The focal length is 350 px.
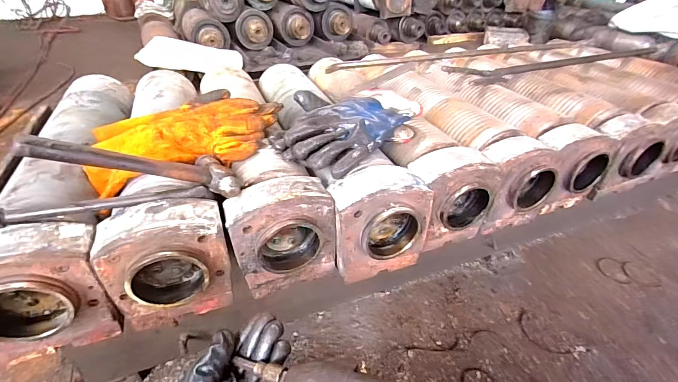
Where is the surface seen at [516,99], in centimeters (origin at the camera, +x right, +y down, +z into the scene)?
(45.0, -23.3, 88.2)

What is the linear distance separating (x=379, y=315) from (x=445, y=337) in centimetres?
19.7

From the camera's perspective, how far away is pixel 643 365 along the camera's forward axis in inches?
40.61

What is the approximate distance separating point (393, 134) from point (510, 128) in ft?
0.852

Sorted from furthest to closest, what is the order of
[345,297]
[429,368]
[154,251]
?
1. [345,297]
2. [429,368]
3. [154,251]

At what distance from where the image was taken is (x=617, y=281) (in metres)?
1.286

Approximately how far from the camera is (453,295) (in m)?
1.129

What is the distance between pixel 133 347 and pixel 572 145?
41.60 inches

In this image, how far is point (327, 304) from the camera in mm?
1053

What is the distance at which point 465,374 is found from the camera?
3.041 ft

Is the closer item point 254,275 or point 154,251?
point 154,251

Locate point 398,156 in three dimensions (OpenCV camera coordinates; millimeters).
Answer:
(116, -67, 675)

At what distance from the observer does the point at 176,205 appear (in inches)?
19.30

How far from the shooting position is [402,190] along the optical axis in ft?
1.746

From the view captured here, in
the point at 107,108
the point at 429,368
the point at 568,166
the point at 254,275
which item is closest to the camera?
the point at 254,275

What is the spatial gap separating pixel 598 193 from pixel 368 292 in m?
0.683

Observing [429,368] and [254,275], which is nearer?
[254,275]

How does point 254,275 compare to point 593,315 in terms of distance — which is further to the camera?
point 593,315

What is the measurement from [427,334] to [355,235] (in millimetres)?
620

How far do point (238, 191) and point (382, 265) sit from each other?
0.938 feet

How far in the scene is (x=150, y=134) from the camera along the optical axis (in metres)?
0.589

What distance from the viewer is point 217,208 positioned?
511 mm

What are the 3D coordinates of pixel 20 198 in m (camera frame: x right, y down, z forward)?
(-0.450, 0.010, 0.492)
